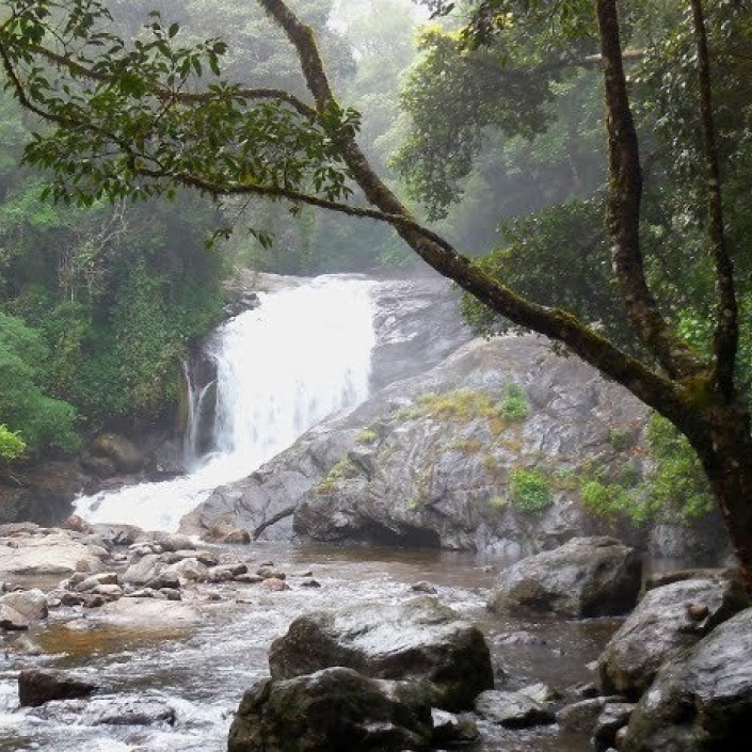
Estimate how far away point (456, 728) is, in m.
6.96
